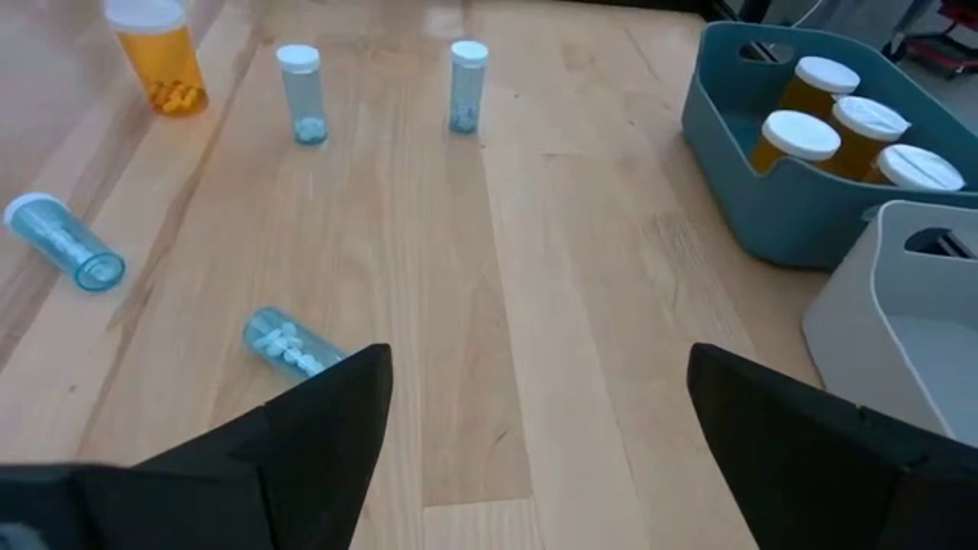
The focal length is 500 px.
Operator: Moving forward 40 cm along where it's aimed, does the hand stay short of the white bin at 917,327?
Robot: No
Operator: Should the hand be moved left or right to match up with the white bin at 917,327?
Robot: Should be right.
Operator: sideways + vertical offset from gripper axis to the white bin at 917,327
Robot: Shift 24.9 cm to the right and 7.8 cm down.
